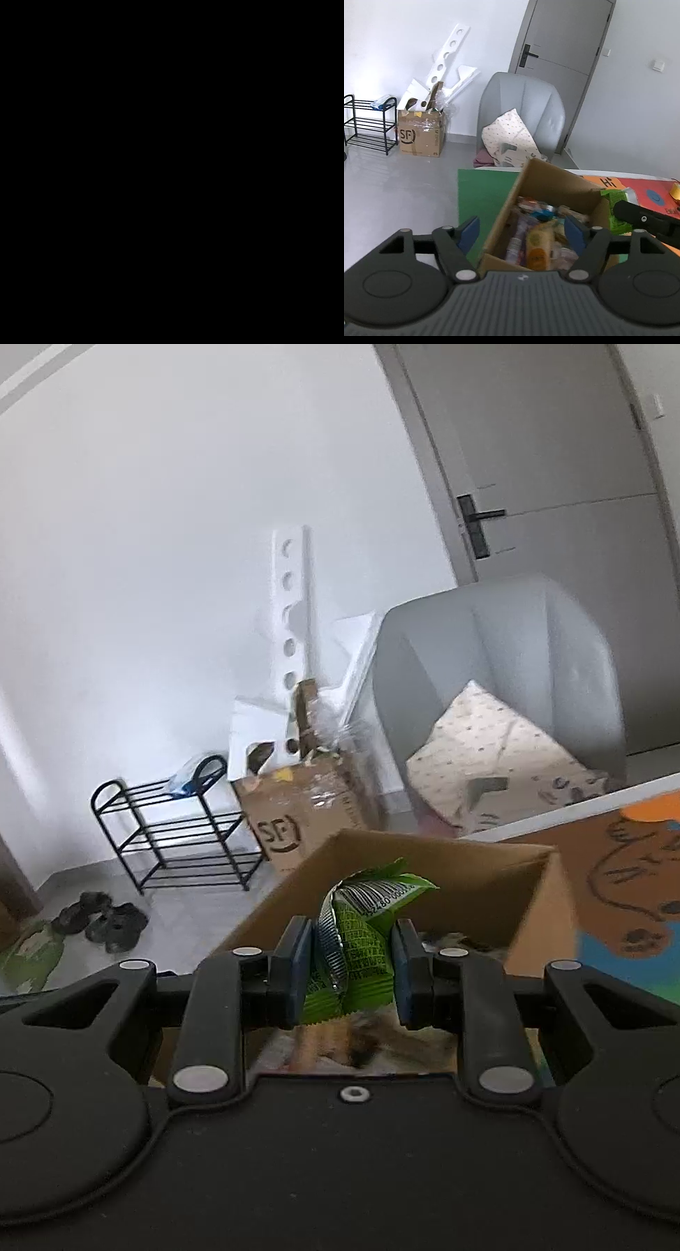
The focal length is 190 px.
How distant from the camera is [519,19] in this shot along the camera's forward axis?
4.413 feet

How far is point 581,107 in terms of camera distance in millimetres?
1932

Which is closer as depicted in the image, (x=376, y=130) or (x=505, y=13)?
(x=505, y=13)

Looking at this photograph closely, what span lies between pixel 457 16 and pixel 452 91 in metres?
0.712

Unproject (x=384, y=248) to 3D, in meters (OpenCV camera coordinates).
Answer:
(-0.061, 0.037, 0.070)

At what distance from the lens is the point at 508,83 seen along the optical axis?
37.24 inches

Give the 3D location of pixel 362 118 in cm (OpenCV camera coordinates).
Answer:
(-155.3, -51.4, 149.2)

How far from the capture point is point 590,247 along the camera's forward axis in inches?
3.01

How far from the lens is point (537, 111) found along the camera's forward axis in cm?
102.7

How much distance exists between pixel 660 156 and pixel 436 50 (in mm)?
1915

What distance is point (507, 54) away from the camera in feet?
5.027

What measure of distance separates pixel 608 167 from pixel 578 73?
39.80 inches

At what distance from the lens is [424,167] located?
1.512 metres

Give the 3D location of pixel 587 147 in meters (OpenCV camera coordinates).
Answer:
(0.750, -0.215, 1.828)

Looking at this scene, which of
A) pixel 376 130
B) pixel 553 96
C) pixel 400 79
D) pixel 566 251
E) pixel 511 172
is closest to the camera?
pixel 566 251

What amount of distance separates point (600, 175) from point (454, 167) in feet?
4.236

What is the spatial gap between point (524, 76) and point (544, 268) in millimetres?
1015

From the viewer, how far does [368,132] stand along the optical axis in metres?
1.587

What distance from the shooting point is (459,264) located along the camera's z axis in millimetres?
65

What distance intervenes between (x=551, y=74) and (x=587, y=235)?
1.900 metres

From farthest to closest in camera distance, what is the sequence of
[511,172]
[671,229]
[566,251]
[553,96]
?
1. [553,96]
2. [511,172]
3. [566,251]
4. [671,229]

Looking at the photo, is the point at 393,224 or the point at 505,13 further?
the point at 505,13

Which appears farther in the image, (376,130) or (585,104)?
(585,104)
